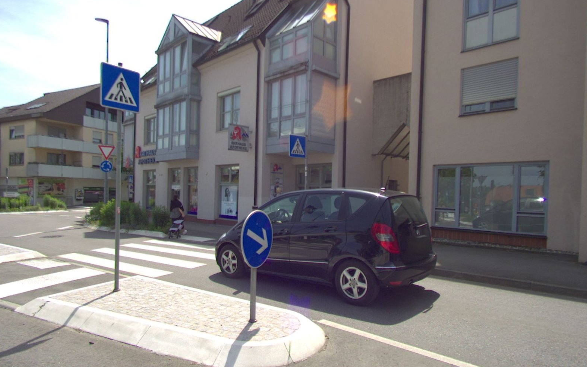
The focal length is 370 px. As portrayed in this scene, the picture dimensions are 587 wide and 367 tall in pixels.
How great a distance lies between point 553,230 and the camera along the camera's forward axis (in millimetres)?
9568

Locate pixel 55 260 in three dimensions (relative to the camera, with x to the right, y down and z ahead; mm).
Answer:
(-5765, 1811, 8595)

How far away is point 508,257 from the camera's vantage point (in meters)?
8.41

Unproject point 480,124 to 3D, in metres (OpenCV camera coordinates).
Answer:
(5.26, -1.61, 10.85)

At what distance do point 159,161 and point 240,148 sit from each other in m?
6.83

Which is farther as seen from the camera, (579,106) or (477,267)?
(579,106)

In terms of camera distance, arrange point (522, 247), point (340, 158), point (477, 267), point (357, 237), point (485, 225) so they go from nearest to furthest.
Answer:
point (357, 237)
point (477, 267)
point (522, 247)
point (485, 225)
point (340, 158)

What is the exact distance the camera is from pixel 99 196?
4306 cm

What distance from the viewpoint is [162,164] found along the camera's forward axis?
2088cm

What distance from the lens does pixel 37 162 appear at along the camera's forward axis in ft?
121

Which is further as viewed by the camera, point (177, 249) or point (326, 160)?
point (326, 160)

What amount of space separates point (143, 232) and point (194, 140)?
19.5 feet

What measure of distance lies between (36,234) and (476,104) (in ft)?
56.3

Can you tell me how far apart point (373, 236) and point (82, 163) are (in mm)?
42519

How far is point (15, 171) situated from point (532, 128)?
45815 mm

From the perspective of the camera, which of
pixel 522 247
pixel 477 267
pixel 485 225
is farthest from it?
pixel 485 225

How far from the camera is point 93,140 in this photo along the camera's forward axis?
40904 millimetres

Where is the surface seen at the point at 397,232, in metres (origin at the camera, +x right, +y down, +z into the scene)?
(1.32, 0.60, 4.79)

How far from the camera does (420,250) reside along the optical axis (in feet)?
16.4

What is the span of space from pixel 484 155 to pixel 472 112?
4.22 ft

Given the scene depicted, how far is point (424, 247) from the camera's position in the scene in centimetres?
511

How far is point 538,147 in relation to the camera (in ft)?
32.4

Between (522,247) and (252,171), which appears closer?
(522,247)
